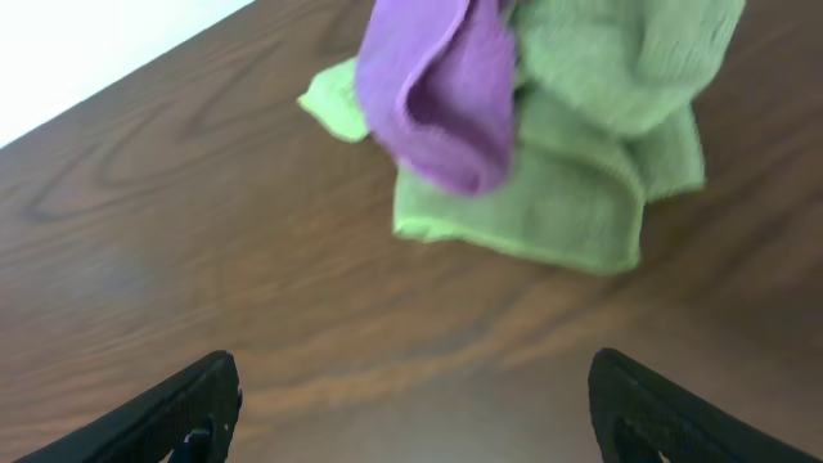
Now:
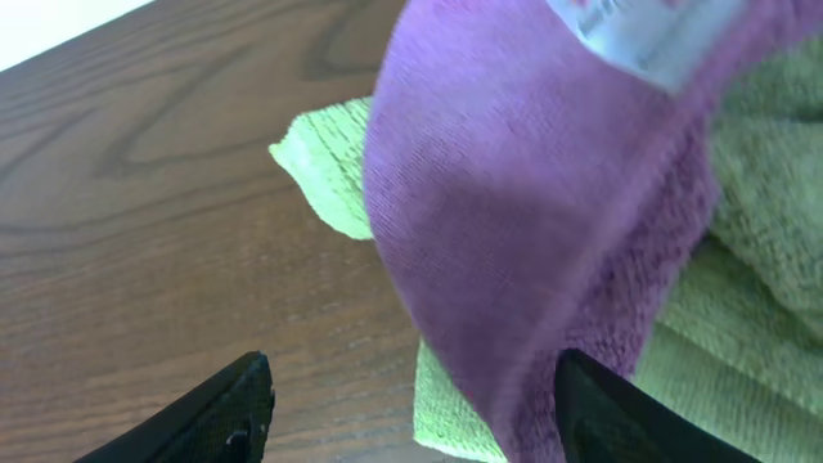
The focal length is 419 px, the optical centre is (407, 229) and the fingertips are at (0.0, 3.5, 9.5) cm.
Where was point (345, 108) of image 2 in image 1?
[345, 63]
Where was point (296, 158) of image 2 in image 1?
[315, 100]
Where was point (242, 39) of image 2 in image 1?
[278, 36]
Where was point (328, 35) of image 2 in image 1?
[333, 25]
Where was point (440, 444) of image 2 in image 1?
[406, 219]
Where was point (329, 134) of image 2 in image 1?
[336, 79]
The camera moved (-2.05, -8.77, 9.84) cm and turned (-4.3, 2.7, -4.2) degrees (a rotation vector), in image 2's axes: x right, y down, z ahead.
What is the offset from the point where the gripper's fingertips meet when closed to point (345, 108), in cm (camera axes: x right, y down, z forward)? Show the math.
In image 1: (345, 63)
Lens distortion: small
Without the rotation = (345, 63) rotated by (4.3, -2.7, 4.2) degrees = (336, 19)
Disparity in y = 19 - 108 = -89 px
Pixels from centre = 19 - 229 = -210 px
Depth = (focal length * move down - pixels from centre * move ahead) / disparity = (419 * (-8.77) - (-210) * 9.84) / (-89) = (-3674.63 - (-2066.4)) / (-89) = -1608.23 / (-89) = 18.1 cm
Right of the camera = (x - centre x) * depth / focal length = (345 - 407) * 18.1 / 419 = -2.7 cm
Down from the camera = (y - centre y) * depth / focal length = (108 - 229) * 18.1 / 419 = -5.2 cm
From the fingertips = (right, down, depth) - fingertips = (-2.7, -5.2, 18.1) - (0.0, 3.5, 9.5) = (-2.7, -8.7, 8.6) cm
Between the fingers? no
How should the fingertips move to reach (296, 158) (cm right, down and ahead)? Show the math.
In image 1: (315, 100)
Lens distortion: small
Without the rotation = (315, 100) rotated by (4.3, -2.7, 4.2) degrees = (303, 56)
Disparity in y = 56 - 158 = -102 px
Pixels from centre = 56 - 229 = -173 px
Depth = (focal length * move down - pixels from centre * move ahead) / disparity = (419 * (-8.77) - (-173) * 9.84) / (-102) = (-3674.63 - (-1702.32)) / (-102) = -1972.31 / (-102) = 19.3 cm
Right of the camera = (x - centre x) * depth / focal length = (296 - 407) * 19.3 / 419 = -5.1 cm
Down from the camera = (y - centre y) * depth / focal length = (158 - 229) * 19.3 / 419 = -3.3 cm
From the fingertips = (right, down, depth) - fingertips = (-5.1, -3.3, 19.3) - (0.0, 3.5, 9.5) = (-5.1, -6.8, 9.8) cm
Between the fingers? no
